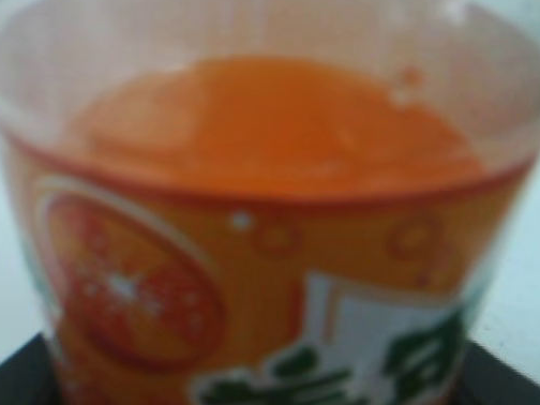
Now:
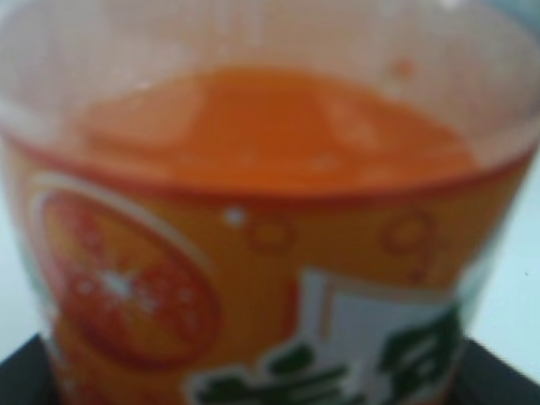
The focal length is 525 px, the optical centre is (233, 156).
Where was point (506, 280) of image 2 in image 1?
out of view
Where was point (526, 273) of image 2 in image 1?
out of view
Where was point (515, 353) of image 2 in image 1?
out of view
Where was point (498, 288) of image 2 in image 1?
out of view
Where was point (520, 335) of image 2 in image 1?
out of view
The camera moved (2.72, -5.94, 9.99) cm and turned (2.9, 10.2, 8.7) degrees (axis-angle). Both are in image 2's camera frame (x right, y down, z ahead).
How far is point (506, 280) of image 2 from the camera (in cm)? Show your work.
Same point in image 1: out of view, so can't triangulate
Depth by eye ≈ 22.5 cm
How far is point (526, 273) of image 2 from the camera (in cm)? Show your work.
Same point in image 1: out of view, so can't triangulate
Depth by eye ≈ 22.7 cm
